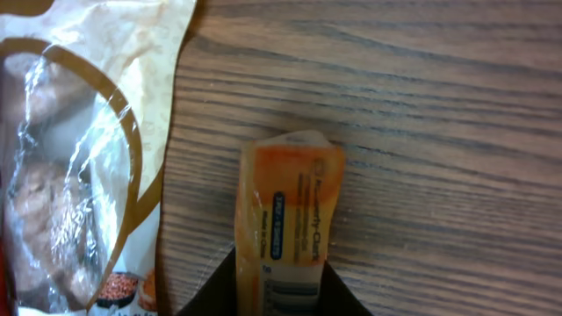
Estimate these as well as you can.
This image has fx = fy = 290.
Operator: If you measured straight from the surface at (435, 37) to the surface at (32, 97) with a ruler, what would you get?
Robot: 15.0cm.
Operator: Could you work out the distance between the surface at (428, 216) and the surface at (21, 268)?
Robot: 15.1cm.
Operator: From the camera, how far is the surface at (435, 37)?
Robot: 10.9cm.
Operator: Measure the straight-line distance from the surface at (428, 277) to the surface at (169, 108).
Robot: 12.5cm.
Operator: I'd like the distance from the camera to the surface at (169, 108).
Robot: 11.8cm.
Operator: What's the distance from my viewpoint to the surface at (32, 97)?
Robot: 9.9cm.
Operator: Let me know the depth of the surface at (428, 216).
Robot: 11.0cm.
